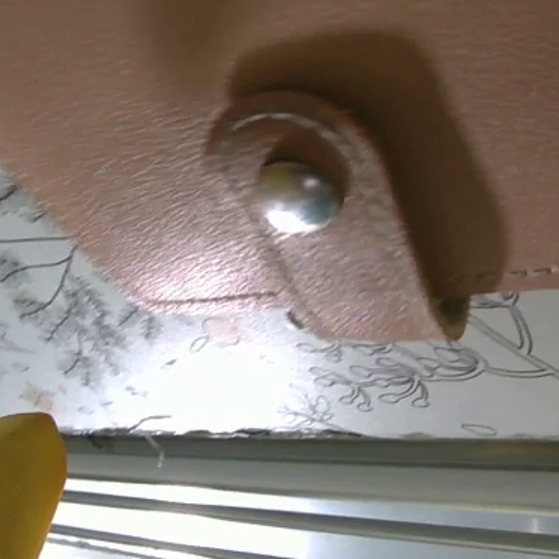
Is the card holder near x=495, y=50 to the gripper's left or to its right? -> right
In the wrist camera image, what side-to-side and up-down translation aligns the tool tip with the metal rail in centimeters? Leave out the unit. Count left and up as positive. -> (-0.2, -7.4)
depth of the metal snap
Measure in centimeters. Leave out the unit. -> 6.5
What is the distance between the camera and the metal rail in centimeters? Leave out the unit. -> 16.1
